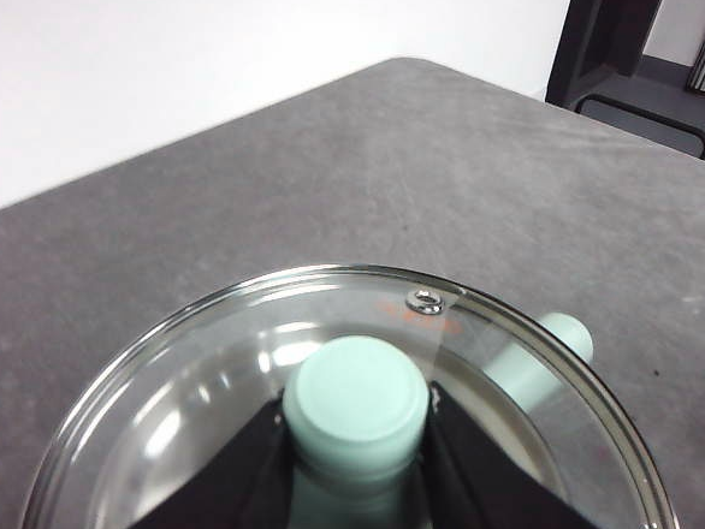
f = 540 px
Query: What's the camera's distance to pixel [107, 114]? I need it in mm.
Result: Maybe 564 mm.
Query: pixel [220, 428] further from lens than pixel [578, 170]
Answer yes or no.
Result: no
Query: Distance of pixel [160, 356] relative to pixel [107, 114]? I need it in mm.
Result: About 478 mm apart.
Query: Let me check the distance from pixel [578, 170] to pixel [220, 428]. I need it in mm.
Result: Just about 589 mm.
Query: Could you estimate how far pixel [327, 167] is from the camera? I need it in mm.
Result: 616 mm, roughly.
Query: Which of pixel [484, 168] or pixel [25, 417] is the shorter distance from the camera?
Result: That would be pixel [25, 417].
